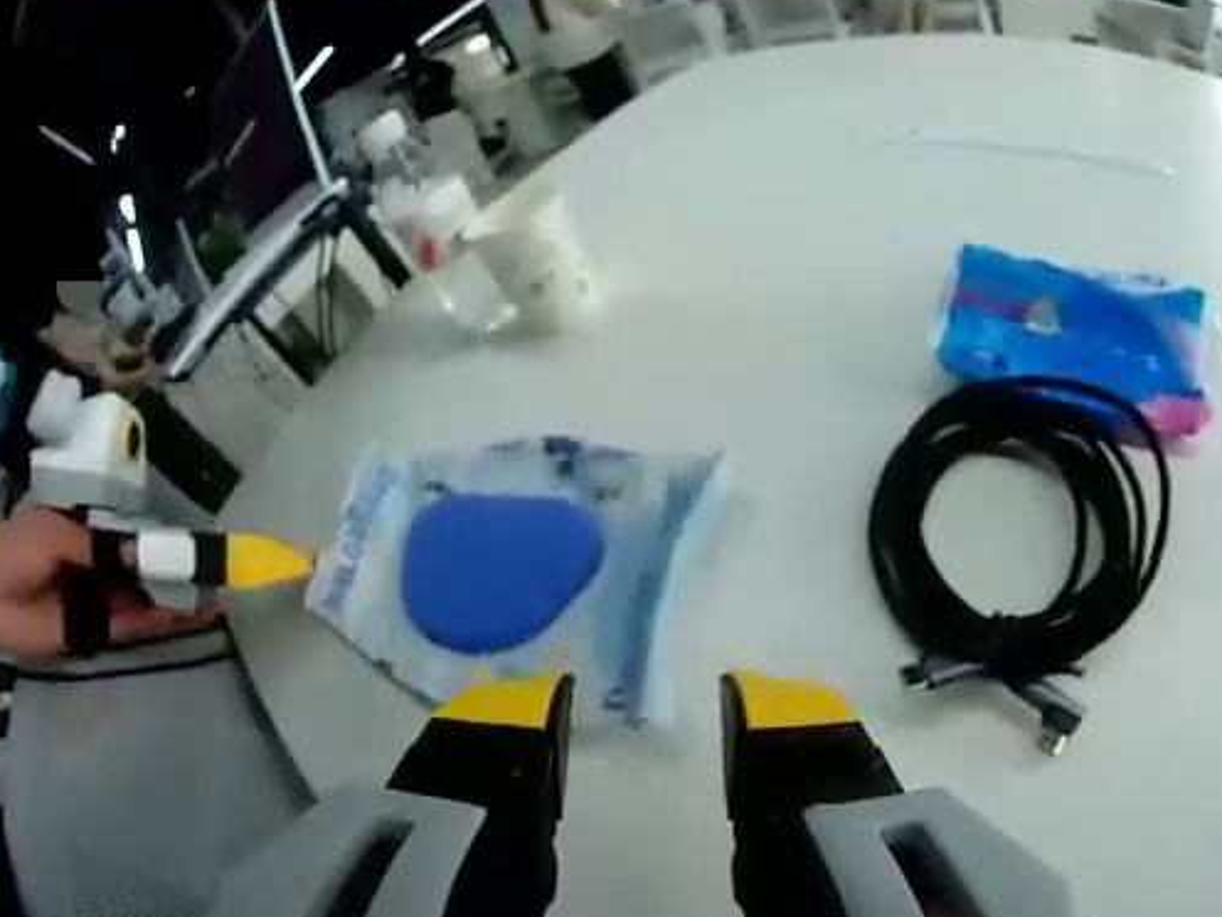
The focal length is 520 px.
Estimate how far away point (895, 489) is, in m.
0.16
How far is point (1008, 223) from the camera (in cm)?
23.6
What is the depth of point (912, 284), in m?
0.24
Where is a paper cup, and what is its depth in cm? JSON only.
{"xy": [523, 240], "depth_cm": 28.0}
